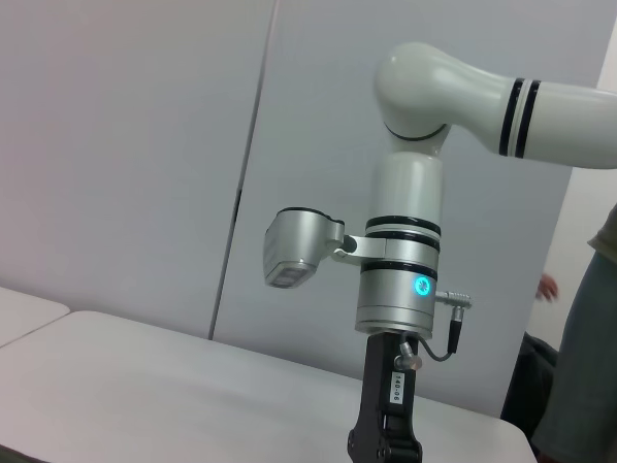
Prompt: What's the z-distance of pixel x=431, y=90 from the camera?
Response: 17.9 inches.

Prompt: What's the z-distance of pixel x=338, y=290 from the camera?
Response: 31.0 inches.

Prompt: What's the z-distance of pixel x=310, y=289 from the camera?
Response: 31.1 inches.

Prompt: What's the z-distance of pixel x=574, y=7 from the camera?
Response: 27.6 inches.

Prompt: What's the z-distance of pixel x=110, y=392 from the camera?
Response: 24.4 inches.

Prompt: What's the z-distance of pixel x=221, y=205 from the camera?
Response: 31.0 inches.

